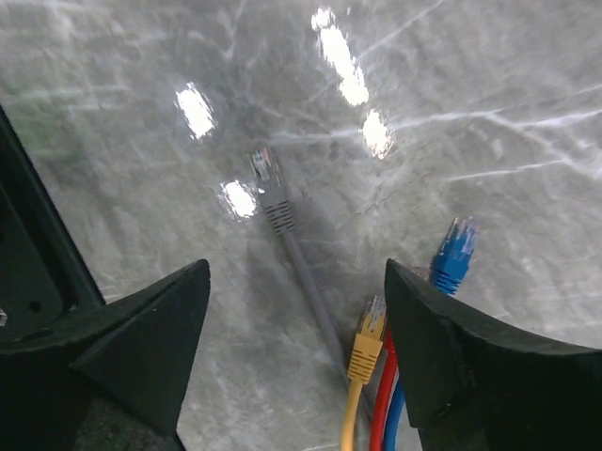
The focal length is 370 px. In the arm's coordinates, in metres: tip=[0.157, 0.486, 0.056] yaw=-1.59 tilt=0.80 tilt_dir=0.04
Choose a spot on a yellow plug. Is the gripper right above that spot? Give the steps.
Yellow plug: pixel (369, 338)
Spot straight below the gripper: (303, 254)
Error right in the picture: about 0.033 m
Error up in the picture: about -0.040 m
Picture right, in the arm's axes = (cos(yaw), sin(yaw)) = (cos(-1.59), sin(-1.59)) = (-0.019, -1.000)
Picture up, in the arm's axes = (-sin(yaw), cos(yaw)) = (1.000, -0.019)
Move = error right * picture right + error up * picture up = 0.033 * (-0.019, -1.000) + (-0.040) * (1.000, -0.019) = (-0.041, -0.032) m
Target = tip + move = (0.157, 0.486) + (-0.041, -0.032) = (0.116, 0.454) m
Distance to move = sqrt((-0.041)^2 + (-0.032)^2) = 0.052 m
Lined up (within 0.02 m)? 0.052 >= 0.02, so no
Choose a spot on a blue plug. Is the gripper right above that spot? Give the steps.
Blue plug: pixel (452, 258)
Spot straight below the gripper: (303, 254)
Error right in the picture: about 0.072 m
Error up in the picture: about -0.001 m
Picture right, in the arm's axes = (cos(yaw), sin(yaw)) = (cos(-1.59), sin(-1.59)) = (-0.019, -1.000)
Picture up, in the arm's axes = (-sin(yaw), cos(yaw)) = (1.000, -0.019)
Move = error right * picture right + error up * picture up = 0.072 * (-0.019, -1.000) + (-0.001) * (1.000, -0.019) = (-0.002, -0.072) m
Target = tip + move = (0.157, 0.486) + (-0.002, -0.072) = (0.155, 0.414) m
Distance to move = sqrt((-0.002)^2 + (-0.072)^2) = 0.072 m
Lined up (within 0.02 m)? 0.072 >= 0.02, so no
